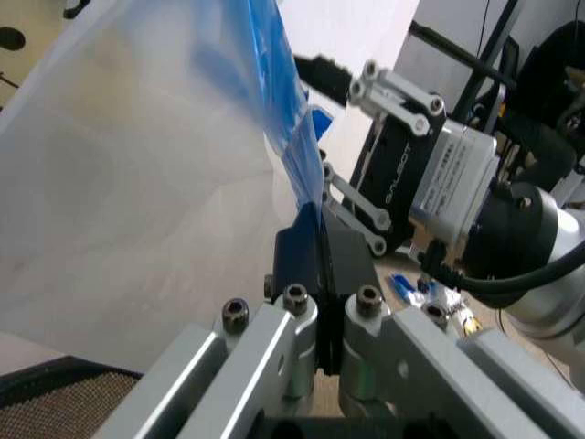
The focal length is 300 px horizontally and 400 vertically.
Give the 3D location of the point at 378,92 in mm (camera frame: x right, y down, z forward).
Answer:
(61, -66, 202)

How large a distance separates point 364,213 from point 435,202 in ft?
0.204

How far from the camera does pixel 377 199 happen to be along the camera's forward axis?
202 millimetres

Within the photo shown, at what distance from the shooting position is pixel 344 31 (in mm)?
476

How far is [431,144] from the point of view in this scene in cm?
18.8

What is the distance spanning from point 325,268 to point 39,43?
0.893 feet

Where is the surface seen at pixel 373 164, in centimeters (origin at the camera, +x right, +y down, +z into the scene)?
(5.7, -2.9, 20.1)

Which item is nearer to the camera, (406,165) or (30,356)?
(406,165)

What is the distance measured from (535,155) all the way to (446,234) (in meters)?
2.596

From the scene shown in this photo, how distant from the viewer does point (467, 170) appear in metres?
0.138

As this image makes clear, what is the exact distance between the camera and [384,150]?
199 millimetres

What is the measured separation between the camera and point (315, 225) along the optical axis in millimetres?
126

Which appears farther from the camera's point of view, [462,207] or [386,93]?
[386,93]

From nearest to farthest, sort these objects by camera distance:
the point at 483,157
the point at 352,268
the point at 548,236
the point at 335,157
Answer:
the point at 352,268, the point at 483,157, the point at 548,236, the point at 335,157

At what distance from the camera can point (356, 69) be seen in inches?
20.85

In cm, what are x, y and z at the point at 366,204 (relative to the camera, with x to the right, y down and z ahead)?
(5.1, -0.9, 20.0)

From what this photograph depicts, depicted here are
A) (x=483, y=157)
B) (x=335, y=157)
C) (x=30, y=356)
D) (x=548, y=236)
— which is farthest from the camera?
(x=335, y=157)

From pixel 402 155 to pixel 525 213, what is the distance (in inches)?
3.15

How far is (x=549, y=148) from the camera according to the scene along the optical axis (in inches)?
78.45

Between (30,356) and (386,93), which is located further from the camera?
(30,356)

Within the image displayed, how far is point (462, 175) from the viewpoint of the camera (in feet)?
0.455

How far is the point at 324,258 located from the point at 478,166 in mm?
83

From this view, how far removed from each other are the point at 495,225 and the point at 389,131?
0.262 feet
